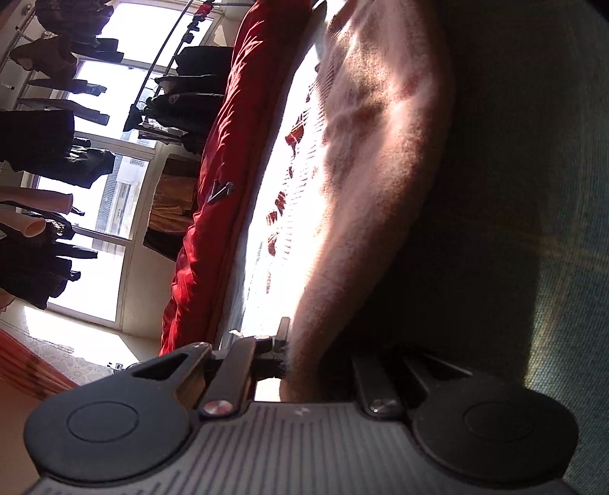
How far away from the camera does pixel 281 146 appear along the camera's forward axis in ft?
1.71

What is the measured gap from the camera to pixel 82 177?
140.5 cm

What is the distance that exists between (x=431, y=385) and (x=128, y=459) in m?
0.07

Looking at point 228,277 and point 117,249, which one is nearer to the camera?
point 228,277

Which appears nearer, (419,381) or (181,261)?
(419,381)

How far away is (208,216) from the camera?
2.400ft

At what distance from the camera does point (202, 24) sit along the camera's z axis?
1.89 m

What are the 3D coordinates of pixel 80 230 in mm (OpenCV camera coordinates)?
(-1893, -228, 1888)

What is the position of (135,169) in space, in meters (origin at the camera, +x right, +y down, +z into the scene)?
(-1.442, -0.764, 2.080)

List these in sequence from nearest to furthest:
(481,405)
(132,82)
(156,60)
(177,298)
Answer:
(481,405)
(177,298)
(156,60)
(132,82)

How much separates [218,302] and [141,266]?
1837 millimetres

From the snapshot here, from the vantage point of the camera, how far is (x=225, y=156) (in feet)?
2.27

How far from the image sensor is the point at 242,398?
0.07 meters

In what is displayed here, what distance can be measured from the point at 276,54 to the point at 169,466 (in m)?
0.89

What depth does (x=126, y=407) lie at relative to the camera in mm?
53

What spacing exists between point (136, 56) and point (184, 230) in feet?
6.03

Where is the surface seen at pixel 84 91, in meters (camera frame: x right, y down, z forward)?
(-1.566, -1.191, 1.327)

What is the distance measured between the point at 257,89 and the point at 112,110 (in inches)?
81.84

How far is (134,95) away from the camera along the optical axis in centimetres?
189.0

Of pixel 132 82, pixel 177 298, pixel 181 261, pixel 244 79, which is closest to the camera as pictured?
pixel 244 79

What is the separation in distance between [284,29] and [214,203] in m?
0.58

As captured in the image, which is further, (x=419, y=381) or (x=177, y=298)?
(x=177, y=298)

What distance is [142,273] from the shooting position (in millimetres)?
2169
